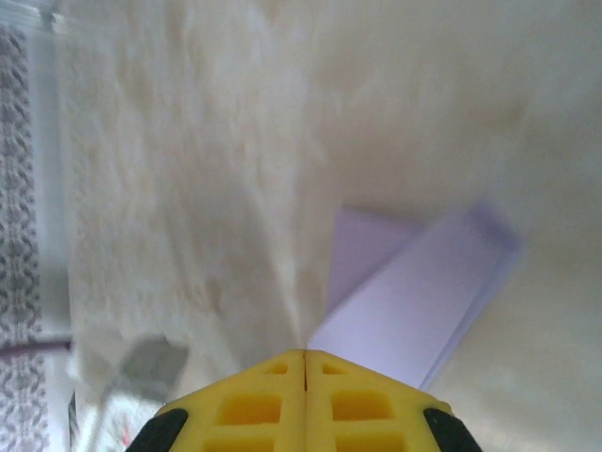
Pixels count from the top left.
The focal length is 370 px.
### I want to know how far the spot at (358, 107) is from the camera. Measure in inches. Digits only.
6.3

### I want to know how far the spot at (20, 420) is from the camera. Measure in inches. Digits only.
25.7

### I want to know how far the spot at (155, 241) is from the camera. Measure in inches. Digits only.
13.4

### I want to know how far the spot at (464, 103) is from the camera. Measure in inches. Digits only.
5.0

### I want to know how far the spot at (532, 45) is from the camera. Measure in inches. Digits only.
4.4

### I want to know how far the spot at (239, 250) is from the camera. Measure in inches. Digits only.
9.3

